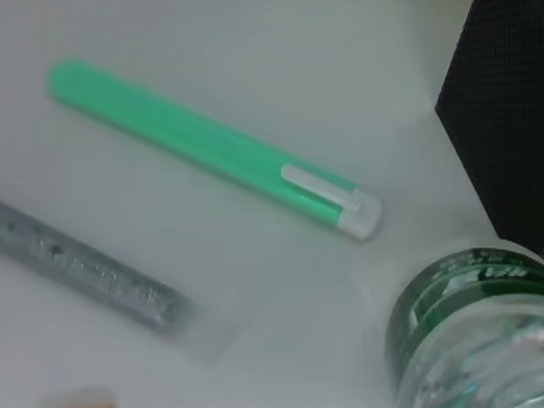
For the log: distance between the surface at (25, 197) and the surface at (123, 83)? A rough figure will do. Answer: 52 mm
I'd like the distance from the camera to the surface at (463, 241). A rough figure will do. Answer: 343 mm
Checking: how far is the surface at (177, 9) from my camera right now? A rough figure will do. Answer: 379 mm
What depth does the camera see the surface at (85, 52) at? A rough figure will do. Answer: 371 mm
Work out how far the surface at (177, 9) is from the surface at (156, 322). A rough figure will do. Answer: 125 mm
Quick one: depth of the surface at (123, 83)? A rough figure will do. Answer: 357 mm
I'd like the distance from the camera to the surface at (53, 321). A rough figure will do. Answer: 331 mm
